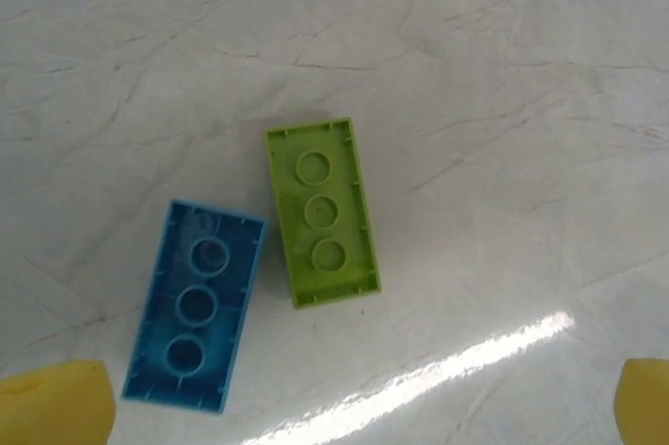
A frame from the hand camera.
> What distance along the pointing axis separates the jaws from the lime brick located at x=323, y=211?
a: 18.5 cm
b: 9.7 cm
b
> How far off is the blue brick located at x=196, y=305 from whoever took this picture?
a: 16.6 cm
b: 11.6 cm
a
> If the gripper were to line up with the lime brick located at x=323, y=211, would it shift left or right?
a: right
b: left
b
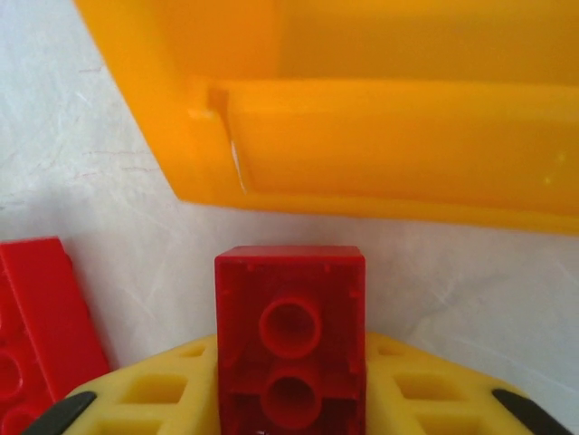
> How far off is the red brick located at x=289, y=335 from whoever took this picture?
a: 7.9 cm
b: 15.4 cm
a
